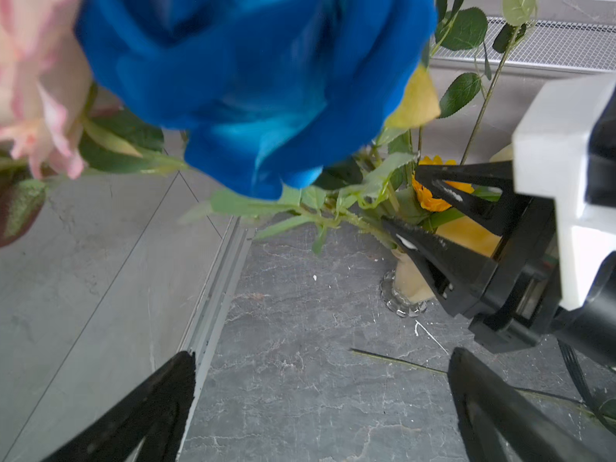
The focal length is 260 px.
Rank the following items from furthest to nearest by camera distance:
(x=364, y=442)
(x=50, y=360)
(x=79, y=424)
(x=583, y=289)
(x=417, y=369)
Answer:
(x=417, y=369)
(x=364, y=442)
(x=79, y=424)
(x=50, y=360)
(x=583, y=289)

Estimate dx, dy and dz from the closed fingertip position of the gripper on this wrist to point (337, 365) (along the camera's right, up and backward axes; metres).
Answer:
(0.046, -0.166, -0.347)

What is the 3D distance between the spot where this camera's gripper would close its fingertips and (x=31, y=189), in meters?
0.135

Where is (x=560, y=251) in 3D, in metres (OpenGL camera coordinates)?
(0.104, -0.008, -0.101)

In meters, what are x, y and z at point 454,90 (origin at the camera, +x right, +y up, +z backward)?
(0.162, 0.146, -0.272)

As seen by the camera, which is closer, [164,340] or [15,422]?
[15,422]

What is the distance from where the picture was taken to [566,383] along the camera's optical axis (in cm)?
41.2

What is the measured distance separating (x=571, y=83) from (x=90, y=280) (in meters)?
0.430

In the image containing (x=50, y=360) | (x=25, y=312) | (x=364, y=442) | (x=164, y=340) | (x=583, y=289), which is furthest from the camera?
(x=164, y=340)

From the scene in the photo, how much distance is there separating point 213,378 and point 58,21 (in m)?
0.489

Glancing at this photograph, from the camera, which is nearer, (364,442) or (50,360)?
(50,360)

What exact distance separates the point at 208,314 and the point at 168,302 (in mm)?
78

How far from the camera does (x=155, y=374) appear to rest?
0.276 ft

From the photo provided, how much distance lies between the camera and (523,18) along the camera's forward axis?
0.227 m

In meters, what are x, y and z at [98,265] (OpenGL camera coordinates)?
(-0.251, -0.038, -0.326)

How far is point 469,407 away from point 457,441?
42.4cm

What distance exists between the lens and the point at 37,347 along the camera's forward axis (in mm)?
280

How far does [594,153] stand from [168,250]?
491 millimetres

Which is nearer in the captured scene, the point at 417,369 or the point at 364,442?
the point at 364,442

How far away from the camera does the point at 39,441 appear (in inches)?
11.84

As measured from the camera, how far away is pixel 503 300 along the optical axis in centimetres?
12.3

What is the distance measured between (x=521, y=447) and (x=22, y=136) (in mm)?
144

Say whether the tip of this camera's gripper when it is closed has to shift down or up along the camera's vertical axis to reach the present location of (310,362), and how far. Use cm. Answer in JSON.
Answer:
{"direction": "down", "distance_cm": 16.1}

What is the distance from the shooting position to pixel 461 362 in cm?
8.8

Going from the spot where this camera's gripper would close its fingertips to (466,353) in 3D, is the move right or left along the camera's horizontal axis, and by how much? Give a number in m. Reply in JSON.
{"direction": "right", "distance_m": 0.049}

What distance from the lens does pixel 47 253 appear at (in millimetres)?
271

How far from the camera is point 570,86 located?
0.252 ft
